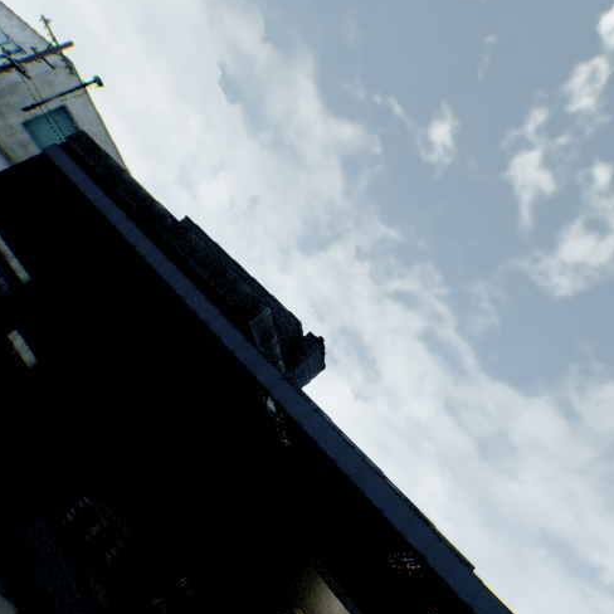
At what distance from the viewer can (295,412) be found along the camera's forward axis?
723 cm

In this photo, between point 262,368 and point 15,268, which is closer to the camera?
point 262,368

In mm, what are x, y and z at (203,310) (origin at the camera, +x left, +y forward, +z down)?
(2132, 8615, 122)

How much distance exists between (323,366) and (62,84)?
768 inches

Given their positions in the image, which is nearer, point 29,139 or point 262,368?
point 262,368

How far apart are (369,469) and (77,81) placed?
81.0 ft

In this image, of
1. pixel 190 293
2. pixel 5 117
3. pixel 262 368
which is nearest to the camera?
pixel 262 368

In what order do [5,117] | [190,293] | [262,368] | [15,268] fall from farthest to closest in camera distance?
[5,117] → [15,268] → [190,293] → [262,368]

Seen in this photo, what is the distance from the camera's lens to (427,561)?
5741 mm

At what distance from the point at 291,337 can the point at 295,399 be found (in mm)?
6833

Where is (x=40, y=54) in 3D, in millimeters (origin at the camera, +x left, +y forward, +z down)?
(11336, 19171, -10696)

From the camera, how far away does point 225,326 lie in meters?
8.35

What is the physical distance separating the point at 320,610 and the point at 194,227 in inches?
646

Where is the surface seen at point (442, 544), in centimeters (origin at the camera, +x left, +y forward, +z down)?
(-211, 585, 371)

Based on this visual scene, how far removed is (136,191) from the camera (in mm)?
12817

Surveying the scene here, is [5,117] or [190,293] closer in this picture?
[190,293]

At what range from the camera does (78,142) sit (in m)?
14.3

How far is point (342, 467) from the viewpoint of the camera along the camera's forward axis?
662cm

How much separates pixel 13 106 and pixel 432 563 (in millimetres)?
25981

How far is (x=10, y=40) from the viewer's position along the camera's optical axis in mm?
23583

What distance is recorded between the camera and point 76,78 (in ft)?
73.2

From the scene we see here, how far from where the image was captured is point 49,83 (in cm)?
2174

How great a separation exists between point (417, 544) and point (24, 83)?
25.6m
